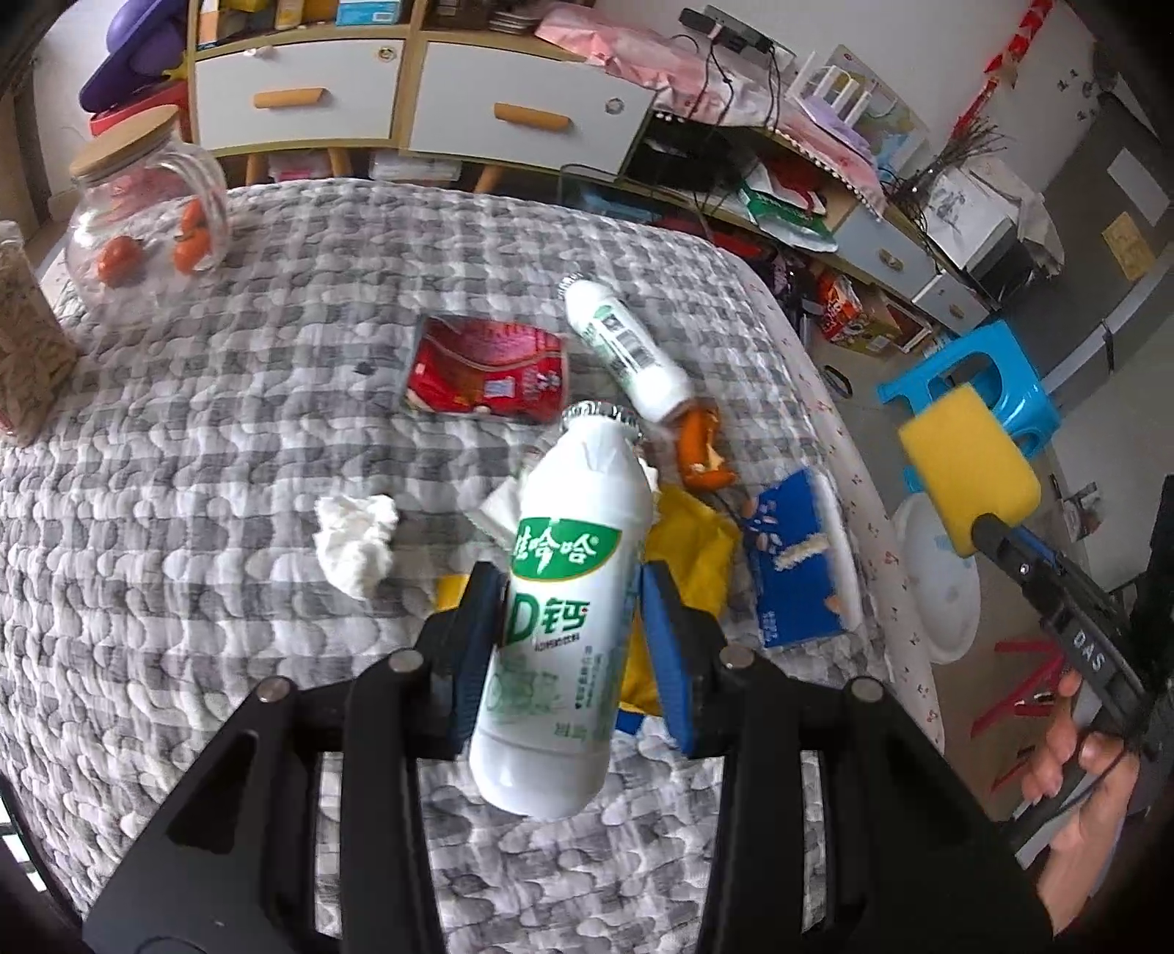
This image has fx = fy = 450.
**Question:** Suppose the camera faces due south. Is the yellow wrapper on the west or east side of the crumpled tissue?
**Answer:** west

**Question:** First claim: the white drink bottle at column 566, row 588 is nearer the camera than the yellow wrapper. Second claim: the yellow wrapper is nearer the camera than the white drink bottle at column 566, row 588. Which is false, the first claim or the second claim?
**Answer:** the second claim

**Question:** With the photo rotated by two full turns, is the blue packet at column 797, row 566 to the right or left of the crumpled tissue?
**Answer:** right

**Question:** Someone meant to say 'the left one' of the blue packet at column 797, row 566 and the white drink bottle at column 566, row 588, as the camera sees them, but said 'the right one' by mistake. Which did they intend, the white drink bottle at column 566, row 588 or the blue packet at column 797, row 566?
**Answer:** the white drink bottle

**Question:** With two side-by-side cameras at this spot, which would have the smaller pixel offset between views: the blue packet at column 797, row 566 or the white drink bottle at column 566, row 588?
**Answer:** the blue packet

